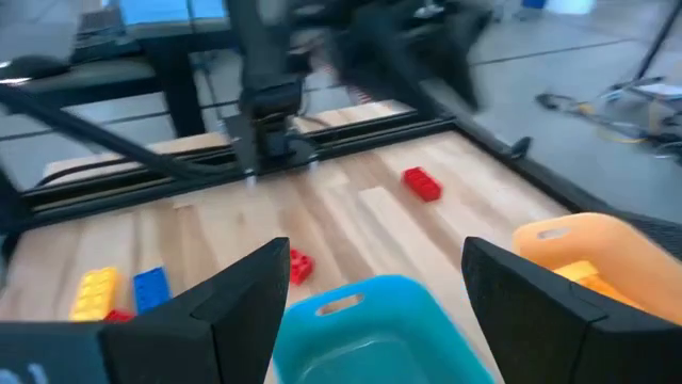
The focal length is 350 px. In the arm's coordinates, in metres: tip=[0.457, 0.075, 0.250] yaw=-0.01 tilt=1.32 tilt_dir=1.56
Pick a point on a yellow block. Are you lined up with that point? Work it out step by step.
Yellow block: at (93, 305)
Where the gripper would land, going straight down: below the picture
Offset right in the picture ≈ -0.273 m
Offset up in the picture ≈ 0.141 m
Picture right, in the arm's axes = (cos(yaw), sin(yaw)) = (cos(-0.01), sin(-0.01)) = (1.000, -0.010)
Picture up, in the arm's axes = (-sin(yaw), cos(yaw)) = (0.010, 1.000)
Move = offset right × picture right + offset up × picture up = -0.273 × (1.000, -0.010) + 0.141 × (0.010, 1.000) = (-0.272, 0.144) m
New position = tip + move = (0.457, 0.075) + (-0.272, 0.144) = (0.185, 0.219) m
Distance to move = √((-0.272)² + 0.144²) = 0.308 m
Lined up (within 0.02 m)? 0.308 ≥ 0.02, so no
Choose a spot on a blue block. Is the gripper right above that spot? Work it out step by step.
Blue block: at (150, 282)
Where the gripper would land, going straight down: below the picture
Offset right in the picture ≈ -0.229 m
Offset up in the picture ≈ 0.173 m
Picture right, in the arm's axes = (cos(yaw), sin(yaw)) = (cos(-0.01), sin(-0.01)) = (1.000, -0.010)
Picture up, in the arm's axes = (-sin(yaw), cos(yaw)) = (0.010, 1.000)
Move = offset right × picture right + offset up × picture up = -0.229 × (1.000, -0.010) + 0.173 × (0.010, 1.000) = (-0.227, 0.175) m
New position = tip + move = (0.457, 0.075) + (-0.227, 0.175) = (0.230, 0.250) m
Distance to move = √((-0.227)² + 0.175²) = 0.287 m
Lined up (within 0.02 m)? 0.287 ≥ 0.02, so no
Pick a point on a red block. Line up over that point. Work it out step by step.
Red block: at (418, 179)
Where the gripper would land, going straight down: below the picture
Offset right in the picture ≈ 0.097 m
Offset up in the picture ≈ 0.372 m
Picture right, in the arm's axes = (cos(yaw), sin(yaw)) = (cos(-0.01), sin(-0.01)) = (1.000, -0.010)
Picture up, in the arm's axes = (-sin(yaw), cos(yaw)) = (0.010, 1.000)
Move = offset right × picture right + offset up × picture up = 0.097 × (1.000, -0.010) + 0.372 × (0.010, 1.000) = (0.101, 0.371) m
New position = tip + move = (0.457, 0.075) + (0.101, 0.371) = (0.558, 0.446) m
Distance to move = √(0.101² + 0.371²) = 0.385 m
Lined up before moving (within 0.02 m)? 0.385 ≥ 0.02, so no
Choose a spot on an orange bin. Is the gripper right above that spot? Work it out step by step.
Orange bin: at (586, 245)
Where the gripper would land, going straight down: below the picture
Offset right in the picture ≈ 0.267 m
Offset up in the picture ≈ 0.215 m
Picture right, in the arm's axes = (cos(yaw), sin(yaw)) = (cos(-0.01), sin(-0.01)) = (1.000, -0.010)
Picture up, in the arm's axes = (-sin(yaw), cos(yaw)) = (0.010, 1.000)
Move = offset right × picture right + offset up × picture up = 0.267 × (1.000, -0.010) + 0.215 × (0.010, 1.000) = (0.269, 0.212) m
New position = tip + move = (0.457, 0.075) + (0.269, 0.212) = (0.726, 0.287) m
Distance to move = √(0.269² + 0.212²) = 0.342 m
Lined up (within 0.02 m)? 0.342 ≥ 0.02, so no
